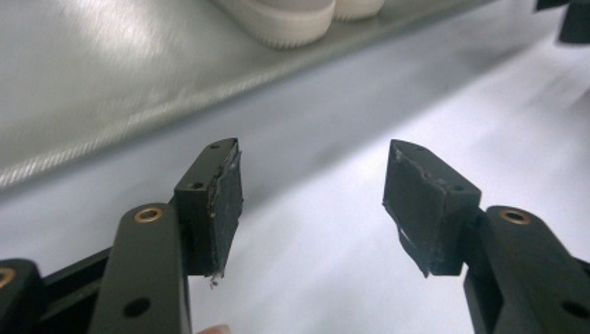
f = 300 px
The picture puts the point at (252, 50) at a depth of 19 cm.
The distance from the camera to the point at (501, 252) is 6 cm.
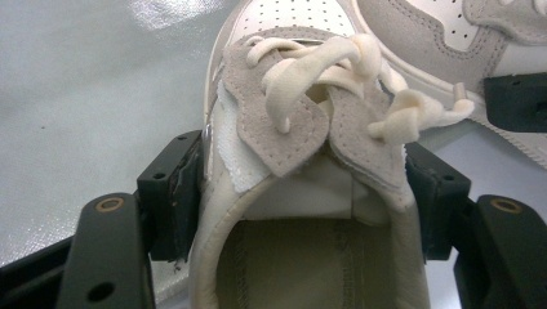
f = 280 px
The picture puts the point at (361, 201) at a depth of 7 cm.
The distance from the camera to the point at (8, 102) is 14 cm.
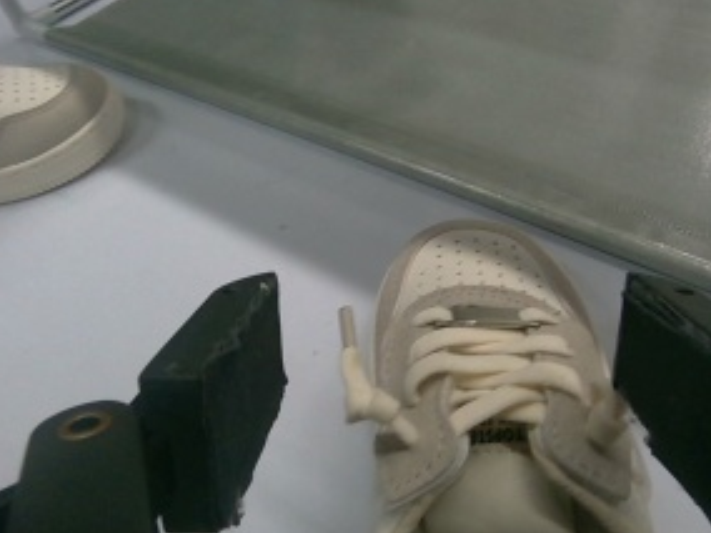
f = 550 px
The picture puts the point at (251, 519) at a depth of 17 cm.
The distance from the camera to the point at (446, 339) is 13 cm.
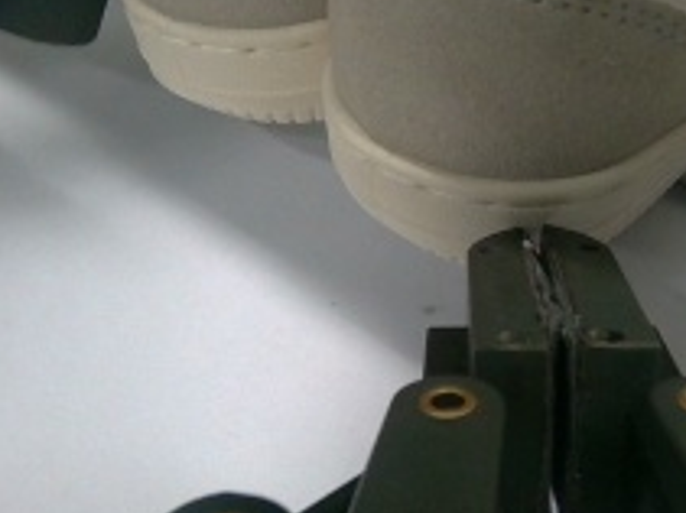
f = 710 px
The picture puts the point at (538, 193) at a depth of 9 cm.
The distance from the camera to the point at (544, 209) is 9 cm.
